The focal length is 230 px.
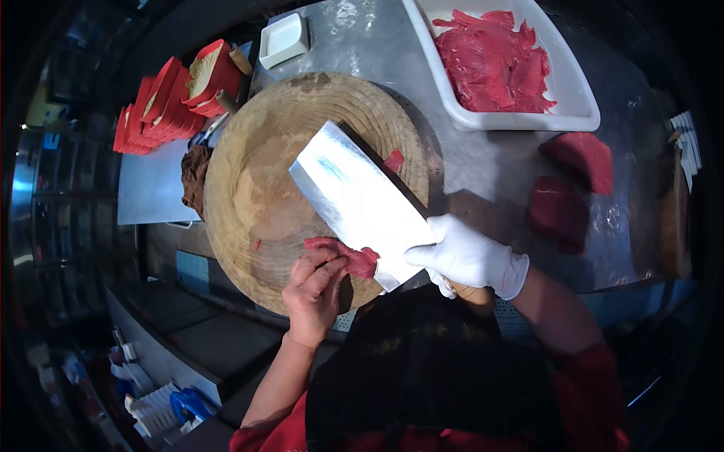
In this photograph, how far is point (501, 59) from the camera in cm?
25.8

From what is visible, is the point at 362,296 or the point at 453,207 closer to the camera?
the point at 362,296

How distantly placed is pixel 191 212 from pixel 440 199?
0.623m

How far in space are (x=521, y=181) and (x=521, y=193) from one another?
0.076 feet

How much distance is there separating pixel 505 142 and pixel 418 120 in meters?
0.178

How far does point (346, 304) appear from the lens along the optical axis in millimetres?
324

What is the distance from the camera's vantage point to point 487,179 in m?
0.367

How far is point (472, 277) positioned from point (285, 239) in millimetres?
265

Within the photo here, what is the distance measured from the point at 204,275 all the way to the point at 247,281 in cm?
151.3

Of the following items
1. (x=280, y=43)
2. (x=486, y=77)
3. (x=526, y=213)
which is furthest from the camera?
(x=280, y=43)

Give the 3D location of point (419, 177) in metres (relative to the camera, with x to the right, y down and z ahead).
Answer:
(0.086, -0.066, 0.294)

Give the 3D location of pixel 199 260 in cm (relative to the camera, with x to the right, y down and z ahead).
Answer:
(-120.9, 25.6, 150.8)

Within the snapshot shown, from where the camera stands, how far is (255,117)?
356 millimetres

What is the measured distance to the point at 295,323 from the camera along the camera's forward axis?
0.873 feet

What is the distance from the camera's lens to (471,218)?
1.237 ft

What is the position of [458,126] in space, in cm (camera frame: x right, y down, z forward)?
(18.9, -18.4, 36.0)

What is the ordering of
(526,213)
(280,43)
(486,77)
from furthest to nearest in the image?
(280,43)
(526,213)
(486,77)

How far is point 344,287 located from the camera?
32.6 centimetres

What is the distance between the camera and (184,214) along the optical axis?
54.3 centimetres

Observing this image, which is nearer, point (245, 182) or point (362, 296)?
point (362, 296)

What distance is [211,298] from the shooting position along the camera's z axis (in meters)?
1.472

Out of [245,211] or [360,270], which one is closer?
[360,270]

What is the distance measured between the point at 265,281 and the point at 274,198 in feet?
0.451
